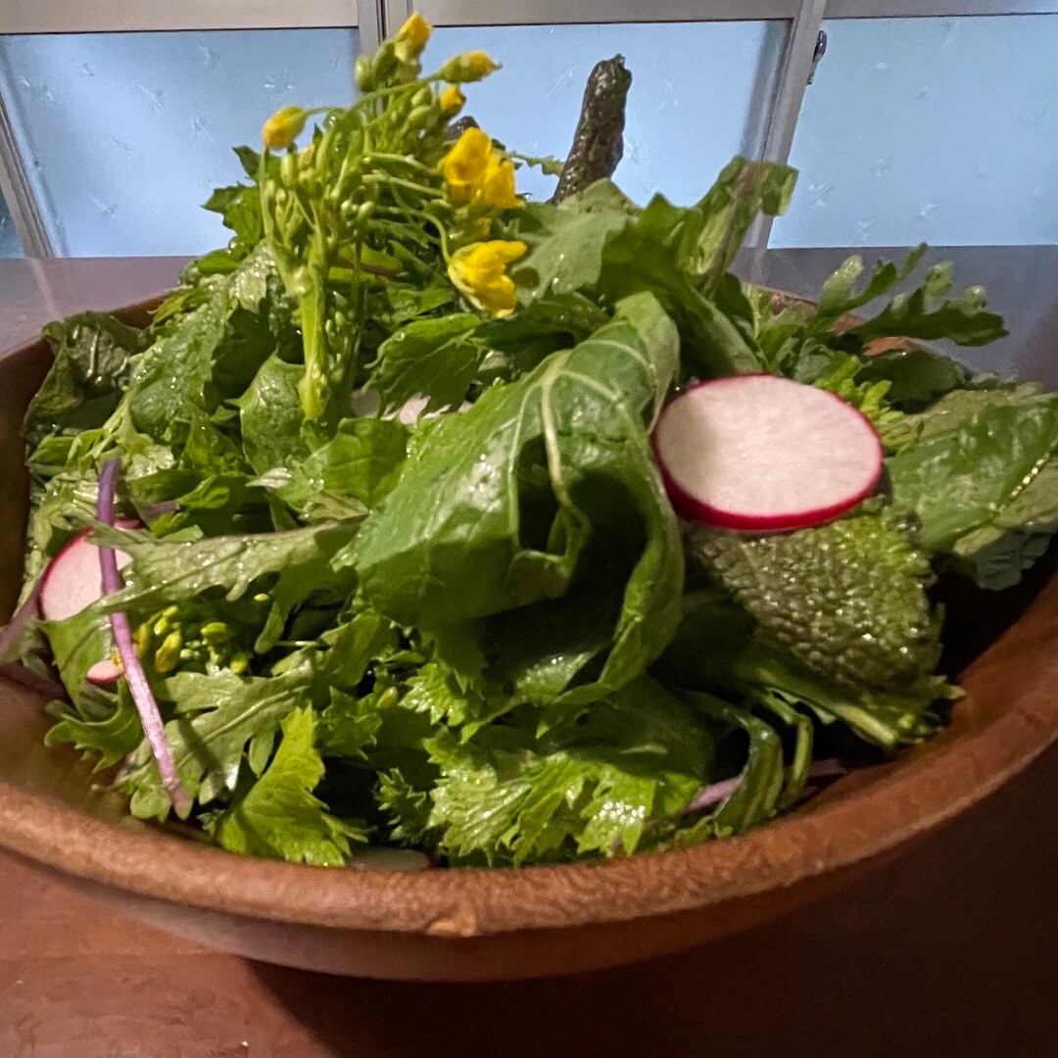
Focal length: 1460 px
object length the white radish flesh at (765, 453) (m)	0.037
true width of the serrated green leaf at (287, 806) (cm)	2.3
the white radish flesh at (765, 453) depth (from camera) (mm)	235
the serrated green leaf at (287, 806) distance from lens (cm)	22.7
